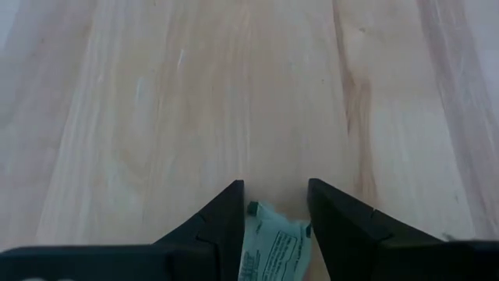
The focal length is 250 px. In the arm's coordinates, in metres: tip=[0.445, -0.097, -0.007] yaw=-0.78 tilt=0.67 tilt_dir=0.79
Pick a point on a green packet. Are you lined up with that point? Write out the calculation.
Green packet: pixel (276, 244)
Spot straight below the gripper: (274, 187)
Error right in the picture ≈ 0.001 m
Error up in the picture ≈ -0.023 m
Picture right, in the arm's axes = (cos(yaw), sin(yaw)) = (cos(-0.78), sin(-0.78)) = (0.711, -0.703)
Picture up, in the arm's axes = (-sin(yaw), cos(yaw)) = (0.703, 0.711)
Move = error right × picture right + error up × picture up = 0.001 × (0.711, -0.703) + (-0.023) × (0.703, 0.711) = (-0.015, -0.017) m
Goal = tip + move = (0.445, -0.097) + (-0.015, -0.017) = (0.430, -0.114) m
Distance to move = √((-0.015)² + (-0.017)²) = 0.023 m
Lined up (within 0.02 m)? 0.023 ≥ 0.02, so no
